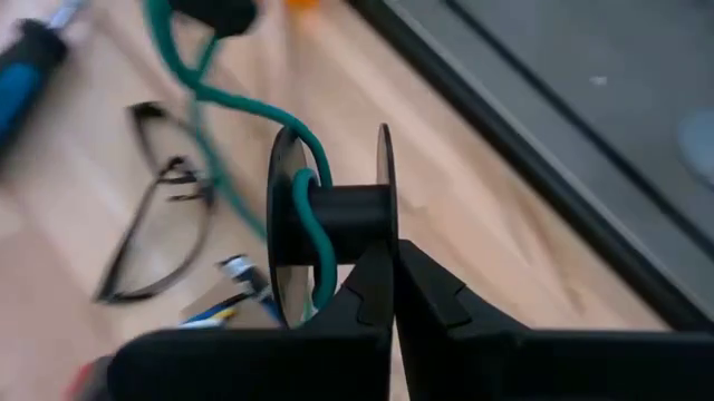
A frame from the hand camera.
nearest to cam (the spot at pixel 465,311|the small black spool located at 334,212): spot at pixel 465,311
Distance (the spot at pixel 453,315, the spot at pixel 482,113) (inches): 11.3
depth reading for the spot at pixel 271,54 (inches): 12.5
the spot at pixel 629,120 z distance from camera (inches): 58.3
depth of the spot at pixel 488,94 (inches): 12.9
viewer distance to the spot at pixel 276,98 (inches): 11.9
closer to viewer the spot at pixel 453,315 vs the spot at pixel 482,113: spot at pixel 453,315
